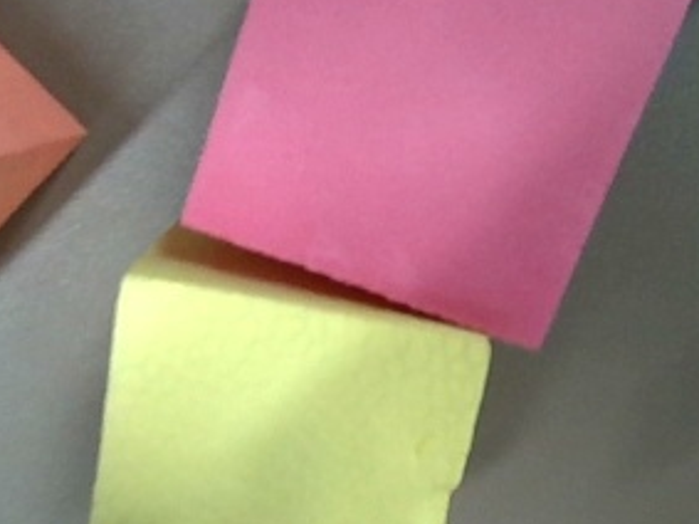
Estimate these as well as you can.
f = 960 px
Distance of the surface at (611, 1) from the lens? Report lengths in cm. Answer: 14.4
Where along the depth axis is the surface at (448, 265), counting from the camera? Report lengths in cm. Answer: 15.1
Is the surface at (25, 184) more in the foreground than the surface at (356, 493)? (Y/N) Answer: N.
